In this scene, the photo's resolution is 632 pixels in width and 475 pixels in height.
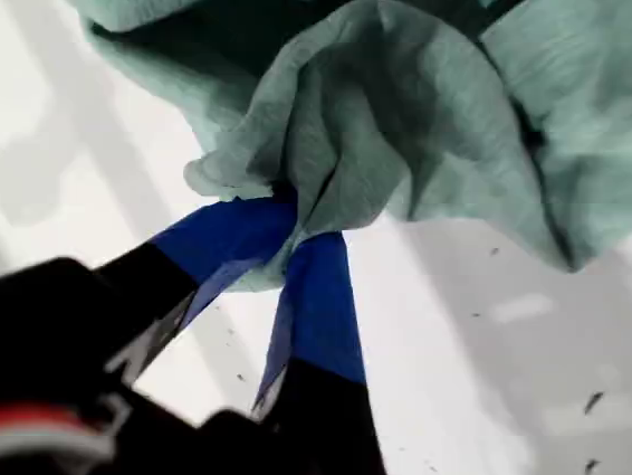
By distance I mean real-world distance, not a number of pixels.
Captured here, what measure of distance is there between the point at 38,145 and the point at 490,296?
0.235 metres

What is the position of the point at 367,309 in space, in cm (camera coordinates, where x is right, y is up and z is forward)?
(2.3, -3.1, 23.9)

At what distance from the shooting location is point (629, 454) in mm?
217

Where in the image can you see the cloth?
[389,117]

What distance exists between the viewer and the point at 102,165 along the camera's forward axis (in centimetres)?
27.0

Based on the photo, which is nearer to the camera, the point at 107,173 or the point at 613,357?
the point at 613,357

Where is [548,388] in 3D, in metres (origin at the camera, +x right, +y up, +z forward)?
(0.091, -0.059, 0.219)

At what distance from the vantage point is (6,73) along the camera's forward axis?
0.270 meters

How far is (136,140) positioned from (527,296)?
18.0cm

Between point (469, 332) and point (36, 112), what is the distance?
232mm

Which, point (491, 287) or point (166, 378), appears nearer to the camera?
point (491, 287)

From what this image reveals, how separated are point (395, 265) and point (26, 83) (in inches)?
7.88

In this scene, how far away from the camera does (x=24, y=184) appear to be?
0.305 metres

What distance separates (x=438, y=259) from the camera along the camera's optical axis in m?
0.212

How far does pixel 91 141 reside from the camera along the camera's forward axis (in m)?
0.266

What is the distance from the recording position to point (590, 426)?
0.717ft

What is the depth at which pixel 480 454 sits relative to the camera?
0.252 metres
